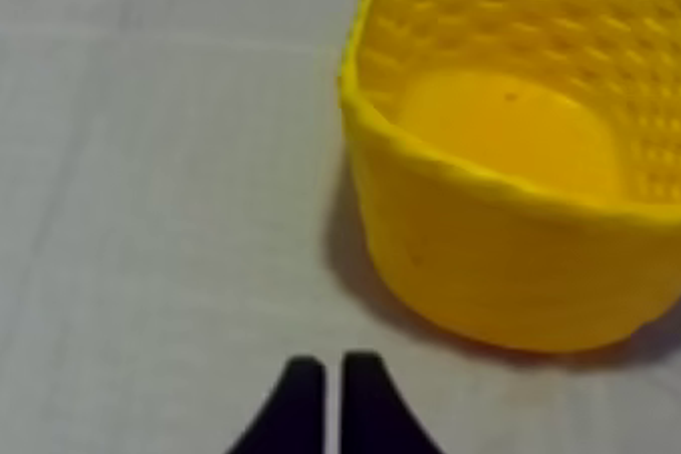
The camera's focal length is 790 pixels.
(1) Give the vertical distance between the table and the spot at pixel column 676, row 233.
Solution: ~0.096 metres
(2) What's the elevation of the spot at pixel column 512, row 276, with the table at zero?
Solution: ~0.059 metres
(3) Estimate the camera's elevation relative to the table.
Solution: ~0.264 metres
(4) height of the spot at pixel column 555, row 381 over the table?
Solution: ~0.000 metres
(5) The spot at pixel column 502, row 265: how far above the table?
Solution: ~0.064 metres
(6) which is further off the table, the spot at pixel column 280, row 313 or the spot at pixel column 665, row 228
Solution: the spot at pixel column 665, row 228
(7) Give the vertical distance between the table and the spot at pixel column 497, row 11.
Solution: ~0.043 metres
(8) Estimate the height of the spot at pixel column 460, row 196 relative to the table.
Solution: ~0.092 metres
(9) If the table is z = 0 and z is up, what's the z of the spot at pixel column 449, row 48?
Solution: ~0.017 metres
